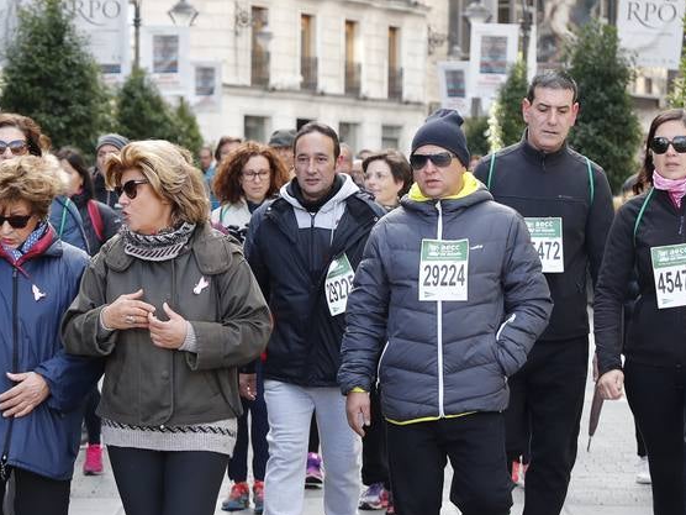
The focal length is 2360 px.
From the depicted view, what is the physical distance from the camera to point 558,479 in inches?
359

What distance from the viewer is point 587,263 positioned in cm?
934

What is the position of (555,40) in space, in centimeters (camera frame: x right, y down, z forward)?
(374, -382, 4195)

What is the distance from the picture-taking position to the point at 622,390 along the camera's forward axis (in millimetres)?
8643

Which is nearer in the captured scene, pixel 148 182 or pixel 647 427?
pixel 148 182

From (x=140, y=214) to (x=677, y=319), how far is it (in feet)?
7.35

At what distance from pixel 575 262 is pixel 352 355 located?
1.50 m

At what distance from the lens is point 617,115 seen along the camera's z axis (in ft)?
129

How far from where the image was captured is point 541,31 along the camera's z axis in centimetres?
4185

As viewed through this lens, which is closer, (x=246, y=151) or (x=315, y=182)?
(x=315, y=182)

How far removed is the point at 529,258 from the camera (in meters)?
8.07

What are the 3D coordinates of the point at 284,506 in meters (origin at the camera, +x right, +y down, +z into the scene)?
(-0.24, 1.01, 9.50)

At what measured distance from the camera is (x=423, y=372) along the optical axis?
7987mm

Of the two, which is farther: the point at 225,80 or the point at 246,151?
the point at 225,80

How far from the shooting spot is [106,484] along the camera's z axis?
12.9 m

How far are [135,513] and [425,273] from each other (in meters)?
1.39

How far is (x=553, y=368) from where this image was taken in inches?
358

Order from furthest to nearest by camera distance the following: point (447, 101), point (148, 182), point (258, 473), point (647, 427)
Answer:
point (447, 101) > point (258, 473) > point (647, 427) > point (148, 182)

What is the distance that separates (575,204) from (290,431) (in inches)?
58.9

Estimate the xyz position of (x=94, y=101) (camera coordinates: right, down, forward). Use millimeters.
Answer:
(-3718, -2328, 35227)

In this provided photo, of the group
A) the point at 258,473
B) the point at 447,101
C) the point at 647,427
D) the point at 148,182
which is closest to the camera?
the point at 148,182

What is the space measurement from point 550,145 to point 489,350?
153 centimetres

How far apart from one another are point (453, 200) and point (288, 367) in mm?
1831
